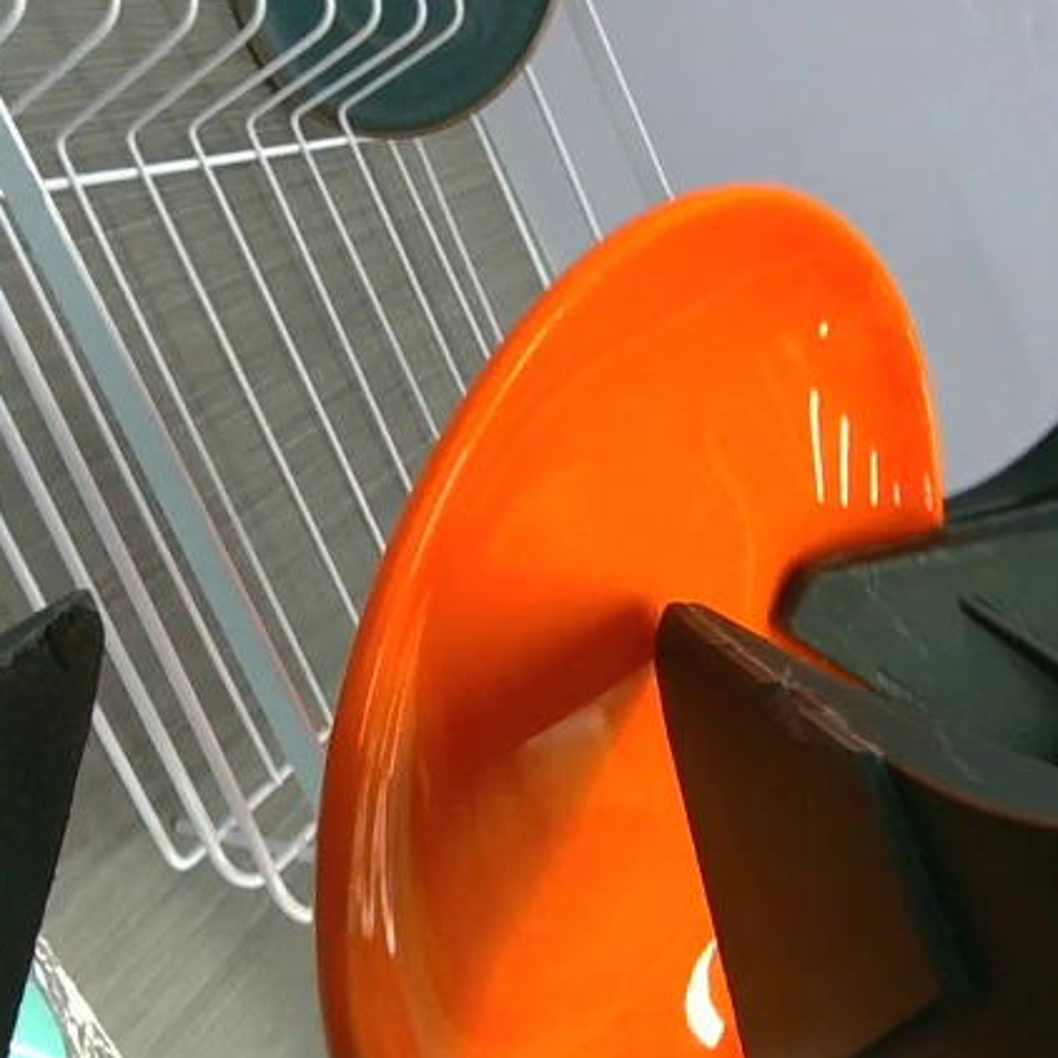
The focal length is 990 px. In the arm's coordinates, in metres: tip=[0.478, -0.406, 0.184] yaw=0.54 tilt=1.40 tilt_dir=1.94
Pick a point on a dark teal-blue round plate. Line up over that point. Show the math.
Dark teal-blue round plate: at (429, 3)
Where the gripper would land: (386, 617)
Gap right in the picture ≈ 0.099 m
Gap up in the picture ≈ 0.302 m
Picture right, in the arm's axes = (cos(yaw), sin(yaw)) = (cos(0.54), sin(0.54)) = (0.858, 0.514)
Picture up, in the arm's axes = (-sin(yaw), cos(yaw)) = (-0.514, 0.858)
Move = gap right × picture right + gap up × picture up = 0.099 × (0.858, 0.514) + 0.302 × (-0.514, 0.858) = (-0.070, 0.310) m
New position = tip + move = (0.478, -0.406) + (-0.070, 0.310) = (0.408, -0.096) m
Distance to move = √((-0.070)² + 0.310²) = 0.318 m
Already lined up (within 0.02 m)? 0.318 ≥ 0.02, so no
